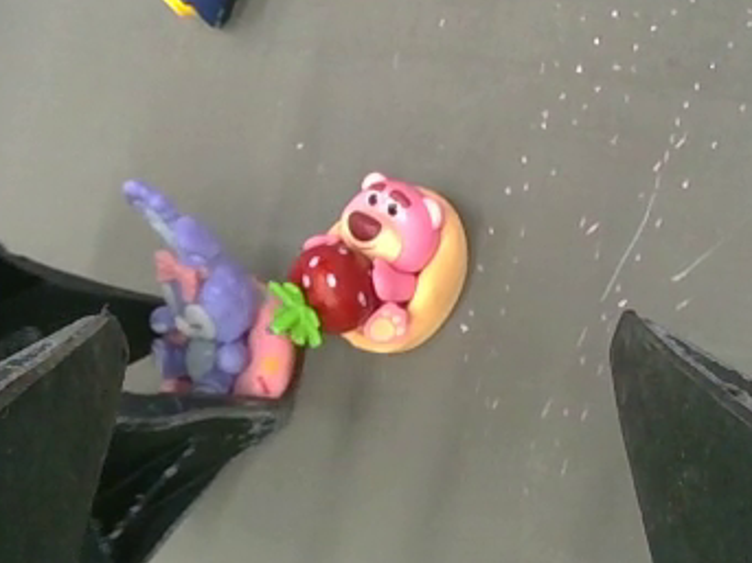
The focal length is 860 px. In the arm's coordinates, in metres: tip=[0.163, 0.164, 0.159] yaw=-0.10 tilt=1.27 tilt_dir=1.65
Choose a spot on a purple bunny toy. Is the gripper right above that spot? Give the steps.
Purple bunny toy: at (204, 320)
Where the gripper would land: (605, 427)
Offset right in the image ≈ -0.125 m
Offset up in the image ≈ 0.039 m
Image right, in the arm's axes = (cos(yaw), sin(yaw)) = (cos(-0.10), sin(-0.10)) = (0.995, -0.100)
Image up, in the arm's axes = (-sin(yaw), cos(yaw)) = (0.100, 0.995)
Move = offset right × image right + offset up × image up = -0.125 × (0.995, -0.100) + 0.039 × (0.100, 0.995) = (-0.120, 0.051) m
New position = tip + move = (0.163, 0.164) + (-0.120, 0.051) = (0.043, 0.215) m
Distance to move = √((-0.120)² + 0.051²) = 0.130 m
Lined up (within 0.02 m)? 0.130 ≥ 0.02, so no
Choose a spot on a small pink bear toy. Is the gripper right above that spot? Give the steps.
Small pink bear toy: at (391, 222)
Where the gripper would land: (605, 427)
Offset right in the image ≈ -0.057 m
Offset up in the image ≈ 0.068 m
Image right, in the arm's axes = (cos(yaw), sin(yaw)) = (cos(-0.10), sin(-0.10)) = (0.995, -0.100)
Image up, in the arm's axes = (-sin(yaw), cos(yaw)) = (0.100, 0.995)
Move = offset right × image right + offset up × image up = -0.057 × (0.995, -0.100) + 0.068 × (0.100, 0.995) = (-0.050, 0.073) m
New position = tip + move = (0.163, 0.164) + (-0.050, 0.073) = (0.113, 0.237) m
Distance to move = √((-0.050)² + 0.073²) = 0.088 m
Lined up (within 0.02 m)? 0.088 ≥ 0.02, so no
